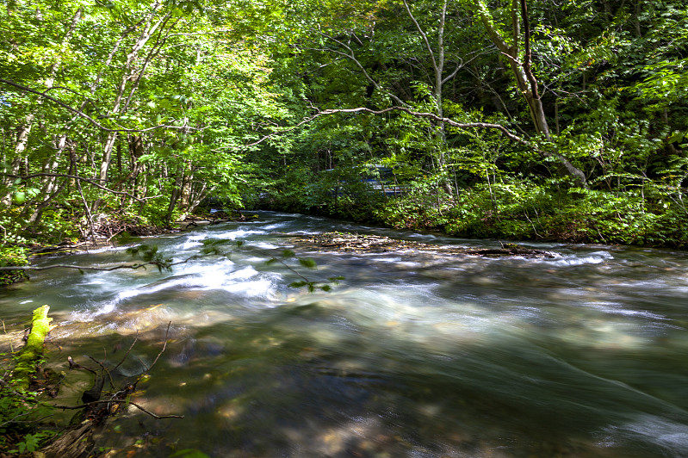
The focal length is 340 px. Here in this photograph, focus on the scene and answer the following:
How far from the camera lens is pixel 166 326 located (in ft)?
11.5

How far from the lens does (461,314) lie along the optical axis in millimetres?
3979

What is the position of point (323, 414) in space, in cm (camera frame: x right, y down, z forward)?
(-13, 115, 213)

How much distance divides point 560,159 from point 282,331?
24.9 ft

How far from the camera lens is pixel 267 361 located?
2822mm

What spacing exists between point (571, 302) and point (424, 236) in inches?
236

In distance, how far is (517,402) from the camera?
2.23 metres

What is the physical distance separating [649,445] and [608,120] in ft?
26.7

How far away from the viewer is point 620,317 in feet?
12.3

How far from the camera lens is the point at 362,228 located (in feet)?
41.1

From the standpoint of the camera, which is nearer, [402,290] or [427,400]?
[427,400]

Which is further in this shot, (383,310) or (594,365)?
(383,310)

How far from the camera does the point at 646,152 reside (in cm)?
672

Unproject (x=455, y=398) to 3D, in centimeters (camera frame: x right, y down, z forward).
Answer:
(74, 113, 230)

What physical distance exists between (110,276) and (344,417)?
5372 millimetres

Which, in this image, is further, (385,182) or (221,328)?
(385,182)

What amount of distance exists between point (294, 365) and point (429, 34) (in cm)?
1379

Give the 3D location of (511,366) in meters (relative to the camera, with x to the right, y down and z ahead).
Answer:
(1.37, 1.12, 2.81)

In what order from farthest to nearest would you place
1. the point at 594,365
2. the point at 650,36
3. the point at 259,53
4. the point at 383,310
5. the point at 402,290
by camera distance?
1. the point at 259,53
2. the point at 650,36
3. the point at 402,290
4. the point at 383,310
5. the point at 594,365

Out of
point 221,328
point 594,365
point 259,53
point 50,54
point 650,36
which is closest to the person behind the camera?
point 594,365

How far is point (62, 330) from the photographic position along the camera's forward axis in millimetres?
3376

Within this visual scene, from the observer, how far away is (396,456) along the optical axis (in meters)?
1.71

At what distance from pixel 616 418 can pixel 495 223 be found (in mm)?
7767
